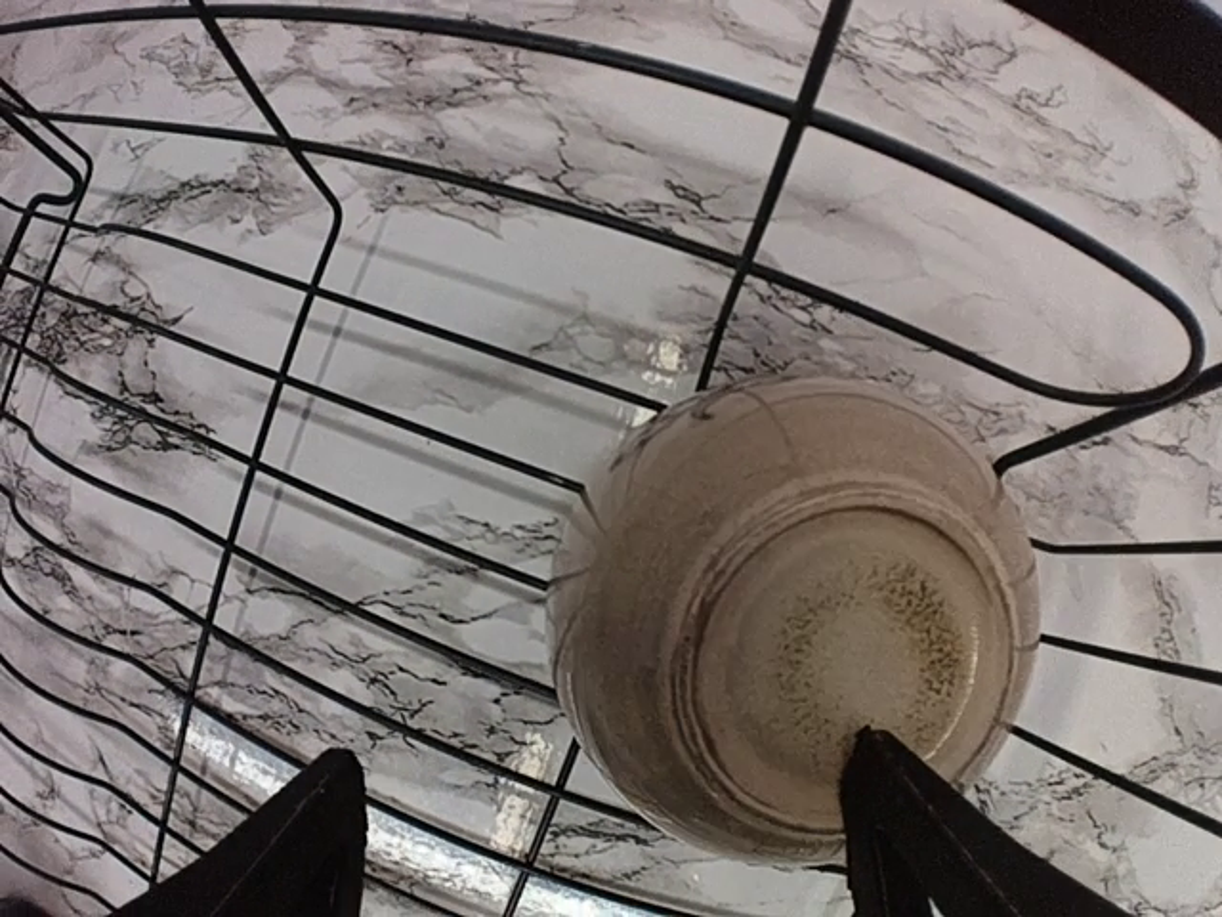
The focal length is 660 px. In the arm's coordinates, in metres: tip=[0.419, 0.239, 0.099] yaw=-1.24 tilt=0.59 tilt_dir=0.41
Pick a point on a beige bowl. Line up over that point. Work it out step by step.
Beige bowl: pixel (795, 568)
Spot straight below the gripper: (605, 767)
Gap right in the image ≈ 0.030 m
Gap up in the image ≈ 0.034 m
Image right, in the arm's axes = (cos(yaw), sin(yaw)) = (cos(-1.24), sin(-1.24)) = (0.325, -0.946)
Image up, in the arm's axes = (-sin(yaw), cos(yaw)) = (0.946, 0.325)
Move = gap right * image right + gap up * image up = 0.030 * (0.325, -0.946) + 0.034 * (0.946, 0.325) = (0.042, -0.017) m
Goal = tip + move = (0.419, 0.239) + (0.042, -0.017) = (0.461, 0.222) m
Distance to move = sqrt(0.042^2 + (-0.017)^2) = 0.045 m
Lined up to begin with (within 0.02 m)? 0.045 >= 0.02, so no
